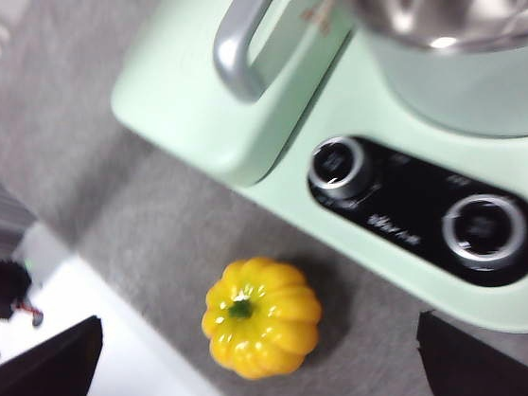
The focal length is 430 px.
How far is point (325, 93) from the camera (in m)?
0.283
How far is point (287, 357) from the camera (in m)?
0.262
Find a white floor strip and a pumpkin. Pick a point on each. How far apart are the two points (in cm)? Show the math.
White floor strip: pixel (139, 380), depth ≈ 37.3 cm
Pumpkin: pixel (261, 317), depth ≈ 27.0 cm
Difference in the image plane ≈ 13.0 cm
Depth difference = 37.3 − 27.0 = 10.3 cm
Total distance = √(difference in the image plane² + depth difference²) = √(13.0² + 10.3²) = 16.6 cm
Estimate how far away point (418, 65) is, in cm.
18.5
